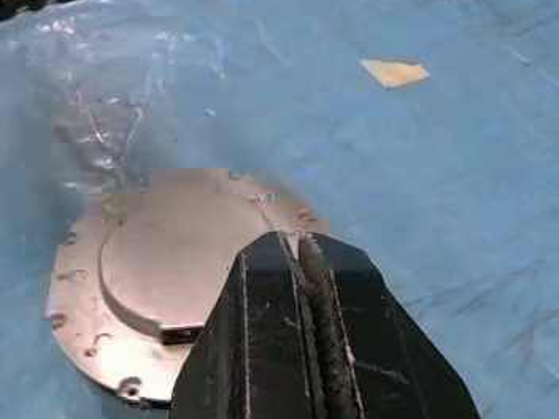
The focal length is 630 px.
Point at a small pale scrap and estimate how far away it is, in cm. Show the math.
Location: (396, 72)
Edges: (370, 73), (427, 73)
Apparent size = 427 − 370 = 57 px
Actual size ≈ 2.8 cm
Depth = focal length × actual size ÷ apparent size = 630 × 2.8 ÷ 57 = 30.9 cm
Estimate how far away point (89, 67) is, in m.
0.35
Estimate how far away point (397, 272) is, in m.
0.23
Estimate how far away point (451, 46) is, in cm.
32.0
